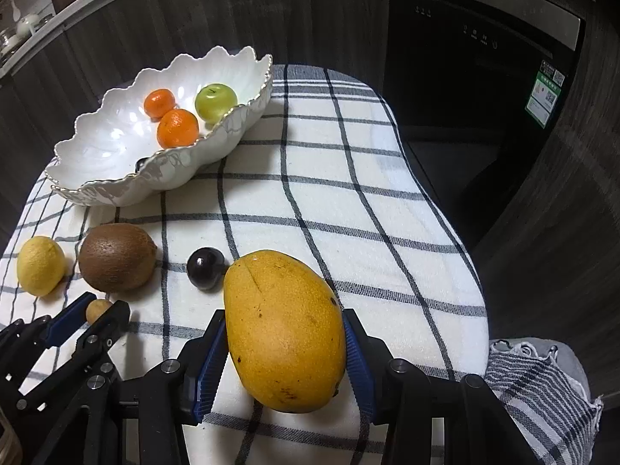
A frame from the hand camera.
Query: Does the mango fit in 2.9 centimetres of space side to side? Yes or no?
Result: No.
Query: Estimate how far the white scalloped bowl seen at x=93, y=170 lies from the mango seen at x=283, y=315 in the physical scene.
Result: 31 centimetres.
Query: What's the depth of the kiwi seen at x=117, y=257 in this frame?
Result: 15 centimetres.
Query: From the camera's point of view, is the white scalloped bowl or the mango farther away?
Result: The white scalloped bowl.
